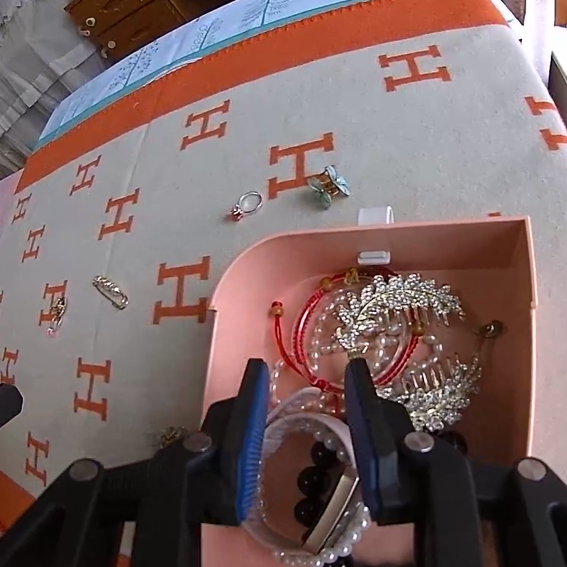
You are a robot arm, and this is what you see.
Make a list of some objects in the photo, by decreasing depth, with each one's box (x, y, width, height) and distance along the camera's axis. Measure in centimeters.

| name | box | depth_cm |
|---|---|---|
| gold hair clip | [92, 275, 37, 35] | 26.7 |
| red string bracelet | [271, 269, 149, 127] | 18.1 |
| black bead bracelet | [293, 442, 45, 87] | 15.0 |

